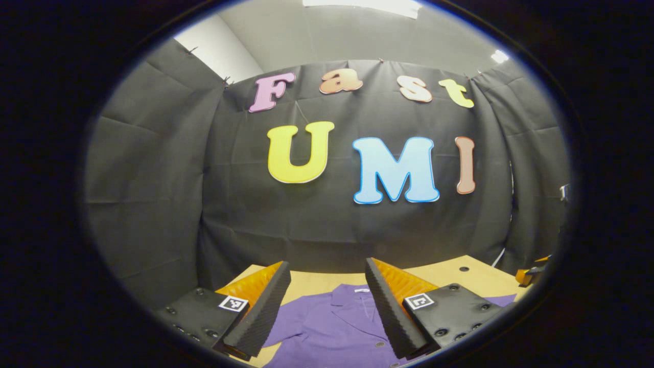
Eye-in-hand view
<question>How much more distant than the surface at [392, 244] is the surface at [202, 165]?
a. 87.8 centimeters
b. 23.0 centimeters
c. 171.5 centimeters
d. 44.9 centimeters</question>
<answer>b</answer>
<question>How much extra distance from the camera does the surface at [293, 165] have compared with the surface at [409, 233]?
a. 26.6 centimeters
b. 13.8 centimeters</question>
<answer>b</answer>
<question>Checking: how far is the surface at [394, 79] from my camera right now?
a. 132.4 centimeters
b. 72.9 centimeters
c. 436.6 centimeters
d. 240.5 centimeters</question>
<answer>b</answer>
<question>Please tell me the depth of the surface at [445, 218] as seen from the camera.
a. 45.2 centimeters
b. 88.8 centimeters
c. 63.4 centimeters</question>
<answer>c</answer>
